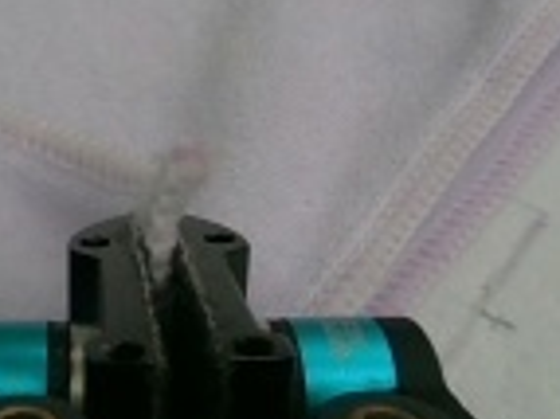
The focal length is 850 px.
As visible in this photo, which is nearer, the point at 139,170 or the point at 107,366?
the point at 107,366

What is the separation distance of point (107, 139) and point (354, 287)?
0.055 metres

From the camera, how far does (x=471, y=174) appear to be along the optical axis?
0.165 metres

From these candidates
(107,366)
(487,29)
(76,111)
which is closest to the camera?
(107,366)

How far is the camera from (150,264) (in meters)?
0.106

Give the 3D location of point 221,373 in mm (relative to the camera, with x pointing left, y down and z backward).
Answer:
(5, 15, -79)

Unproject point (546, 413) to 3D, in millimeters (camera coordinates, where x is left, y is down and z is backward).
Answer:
(-38, 30, -138)

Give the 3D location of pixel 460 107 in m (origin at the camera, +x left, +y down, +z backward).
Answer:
(-0.032, -0.019, -0.174)

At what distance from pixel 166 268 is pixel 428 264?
55 mm

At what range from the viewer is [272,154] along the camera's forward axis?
160 mm

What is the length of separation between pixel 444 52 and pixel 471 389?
7.2cm

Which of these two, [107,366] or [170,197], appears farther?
[170,197]

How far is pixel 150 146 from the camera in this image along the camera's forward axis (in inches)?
6.21

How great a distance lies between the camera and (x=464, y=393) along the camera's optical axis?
139 mm

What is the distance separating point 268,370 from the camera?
79mm

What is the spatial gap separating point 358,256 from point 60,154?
52 millimetres

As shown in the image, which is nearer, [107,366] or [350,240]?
[107,366]

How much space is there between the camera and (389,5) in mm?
189

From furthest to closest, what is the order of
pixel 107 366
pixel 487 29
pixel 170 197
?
pixel 487 29 > pixel 170 197 > pixel 107 366

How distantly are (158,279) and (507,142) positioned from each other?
88 mm

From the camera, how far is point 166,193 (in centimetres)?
13.6

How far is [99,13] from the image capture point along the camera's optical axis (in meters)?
0.180

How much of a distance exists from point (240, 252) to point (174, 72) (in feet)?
0.248
